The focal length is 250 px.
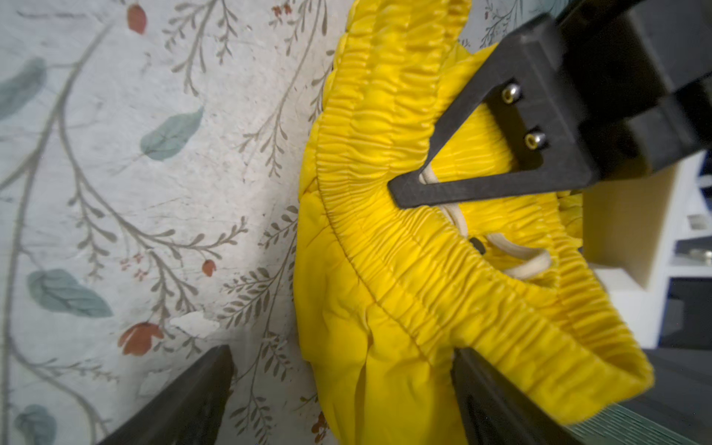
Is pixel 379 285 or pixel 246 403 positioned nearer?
pixel 379 285

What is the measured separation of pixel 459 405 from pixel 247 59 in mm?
153

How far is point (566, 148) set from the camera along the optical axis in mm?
93

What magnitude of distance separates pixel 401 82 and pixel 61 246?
12.7 cm

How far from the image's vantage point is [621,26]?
0.074 meters

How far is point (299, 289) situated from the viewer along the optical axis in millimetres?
126

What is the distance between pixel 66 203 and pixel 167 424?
0.243 feet

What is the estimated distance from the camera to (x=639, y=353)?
0.286 ft

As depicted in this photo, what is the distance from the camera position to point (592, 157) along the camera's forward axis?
9.0 cm

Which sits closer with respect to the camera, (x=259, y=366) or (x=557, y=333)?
(x=557, y=333)

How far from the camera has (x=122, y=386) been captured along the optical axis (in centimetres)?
9.7

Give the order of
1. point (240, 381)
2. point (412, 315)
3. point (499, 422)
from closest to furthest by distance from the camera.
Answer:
1. point (499, 422)
2. point (412, 315)
3. point (240, 381)

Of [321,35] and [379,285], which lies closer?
[379,285]

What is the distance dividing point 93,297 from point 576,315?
0.185m

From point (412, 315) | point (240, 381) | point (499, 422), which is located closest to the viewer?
point (499, 422)

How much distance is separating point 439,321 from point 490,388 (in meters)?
0.025

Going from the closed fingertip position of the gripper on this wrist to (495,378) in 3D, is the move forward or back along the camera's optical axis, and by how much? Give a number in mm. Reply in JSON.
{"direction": "back", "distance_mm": 20}

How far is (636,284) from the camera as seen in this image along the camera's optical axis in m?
0.101

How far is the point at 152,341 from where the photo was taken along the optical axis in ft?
0.332

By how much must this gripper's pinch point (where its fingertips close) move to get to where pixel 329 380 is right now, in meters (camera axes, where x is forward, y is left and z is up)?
(0.023, 0.008, -0.021)

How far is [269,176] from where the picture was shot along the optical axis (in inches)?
4.73

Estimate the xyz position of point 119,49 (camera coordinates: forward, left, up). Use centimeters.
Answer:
(8.6, 7.8, 5.4)

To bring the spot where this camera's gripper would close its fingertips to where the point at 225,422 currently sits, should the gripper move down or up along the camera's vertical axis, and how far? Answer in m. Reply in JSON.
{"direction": "down", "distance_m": 0.042}

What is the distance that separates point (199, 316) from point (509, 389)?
118 millimetres

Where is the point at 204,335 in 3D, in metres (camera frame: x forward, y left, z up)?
(0.112, 0.063, -0.049)

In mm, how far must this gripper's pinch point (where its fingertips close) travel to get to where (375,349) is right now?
13

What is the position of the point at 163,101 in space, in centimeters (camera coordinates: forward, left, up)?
(9.4, 6.9, 4.1)
